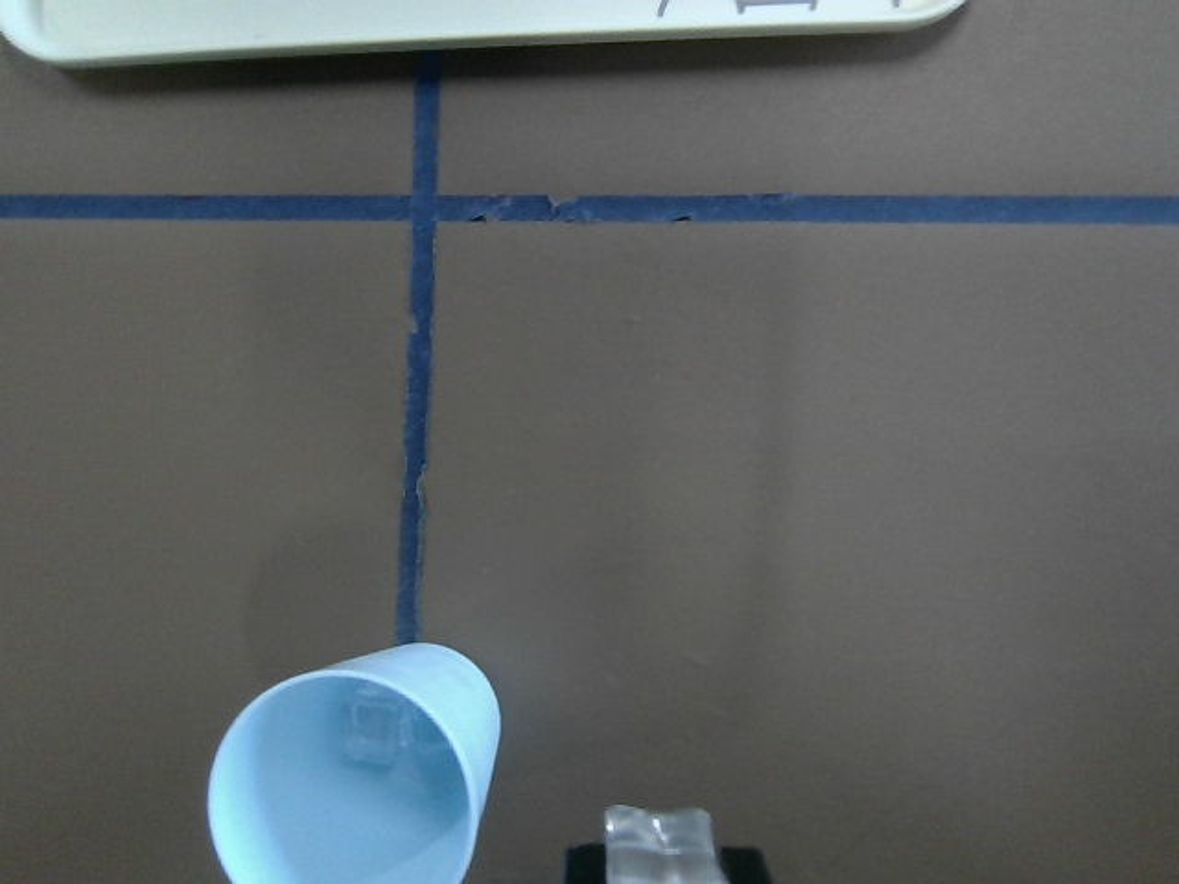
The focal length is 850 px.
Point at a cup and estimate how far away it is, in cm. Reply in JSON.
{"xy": [350, 778], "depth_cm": 30.3}
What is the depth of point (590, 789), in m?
0.31
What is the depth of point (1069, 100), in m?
0.30
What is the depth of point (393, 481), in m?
0.32
